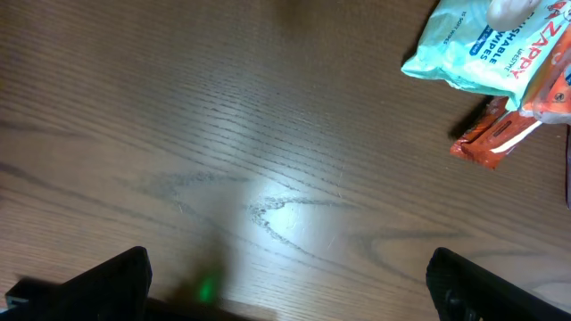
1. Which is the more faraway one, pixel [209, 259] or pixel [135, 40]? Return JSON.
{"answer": "pixel [209, 259]"}
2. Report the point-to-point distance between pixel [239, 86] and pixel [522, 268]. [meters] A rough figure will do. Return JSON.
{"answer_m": 0.34}
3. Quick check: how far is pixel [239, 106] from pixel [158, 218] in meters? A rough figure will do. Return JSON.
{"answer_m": 0.14}
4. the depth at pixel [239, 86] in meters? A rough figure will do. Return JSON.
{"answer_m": 0.23}
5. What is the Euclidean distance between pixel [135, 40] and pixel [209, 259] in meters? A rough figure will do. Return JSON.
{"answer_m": 0.22}
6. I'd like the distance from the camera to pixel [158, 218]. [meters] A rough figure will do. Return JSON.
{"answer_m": 0.29}
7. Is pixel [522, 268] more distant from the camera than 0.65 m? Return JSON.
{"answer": false}
